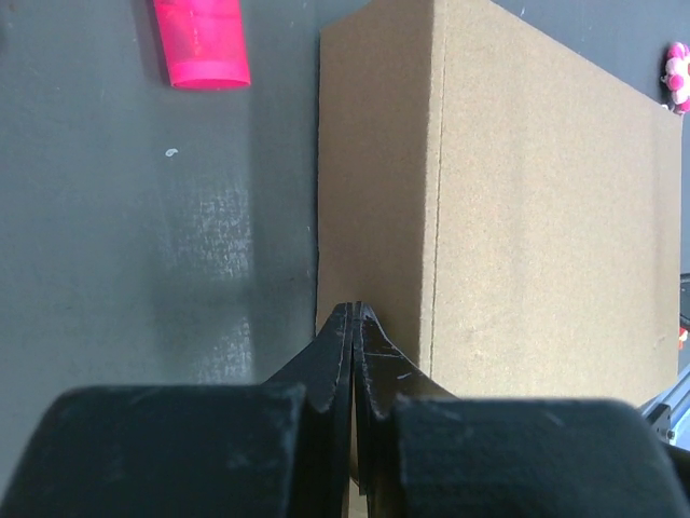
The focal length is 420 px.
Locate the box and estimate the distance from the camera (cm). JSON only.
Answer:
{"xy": [539, 216], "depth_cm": 17.2}

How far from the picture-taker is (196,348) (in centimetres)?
15.0

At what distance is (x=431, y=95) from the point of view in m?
0.13

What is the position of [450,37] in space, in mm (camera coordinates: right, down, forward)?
(31, -69, 130)

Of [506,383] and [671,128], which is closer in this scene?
[506,383]

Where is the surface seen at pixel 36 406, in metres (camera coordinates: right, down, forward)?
(-0.092, 0.043, 0.122)

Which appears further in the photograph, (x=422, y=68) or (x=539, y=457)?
(x=422, y=68)

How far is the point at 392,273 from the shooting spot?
0.14m

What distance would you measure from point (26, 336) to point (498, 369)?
6.11 inches

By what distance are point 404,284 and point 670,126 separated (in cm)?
24.5

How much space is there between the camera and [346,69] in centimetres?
15.6

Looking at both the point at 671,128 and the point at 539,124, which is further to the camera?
the point at 671,128

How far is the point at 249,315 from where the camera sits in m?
0.16

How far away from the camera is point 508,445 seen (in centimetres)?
3.1

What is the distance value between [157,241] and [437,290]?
9.3 cm

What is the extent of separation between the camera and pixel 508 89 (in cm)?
15.2

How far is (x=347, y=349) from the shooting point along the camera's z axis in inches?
4.03

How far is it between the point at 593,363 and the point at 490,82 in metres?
0.15
